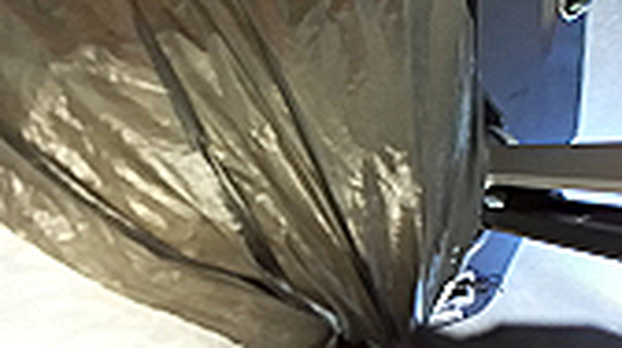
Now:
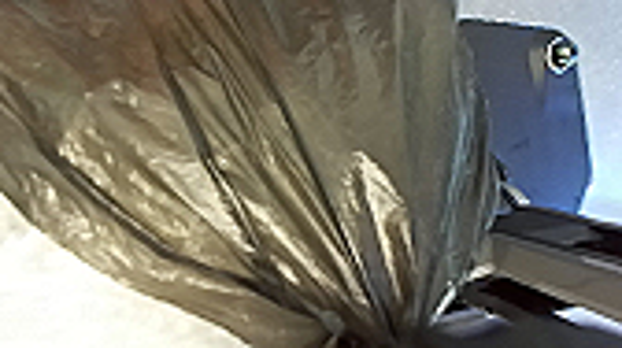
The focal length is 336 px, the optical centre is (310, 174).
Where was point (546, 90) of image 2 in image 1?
[552, 38]
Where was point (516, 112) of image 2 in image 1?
[519, 59]
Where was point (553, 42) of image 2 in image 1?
out of view
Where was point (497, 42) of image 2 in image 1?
out of view
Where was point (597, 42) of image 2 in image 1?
out of view
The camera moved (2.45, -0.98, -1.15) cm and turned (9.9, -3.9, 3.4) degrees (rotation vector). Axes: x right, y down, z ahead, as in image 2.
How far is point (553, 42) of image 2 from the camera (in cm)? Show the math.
Match in image 1: out of view, so can't triangulate
Estimated depth ≈ 54.0 cm
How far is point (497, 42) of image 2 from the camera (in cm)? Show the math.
Match in image 1: out of view, so can't triangulate
Estimated depth ≈ 53.0 cm
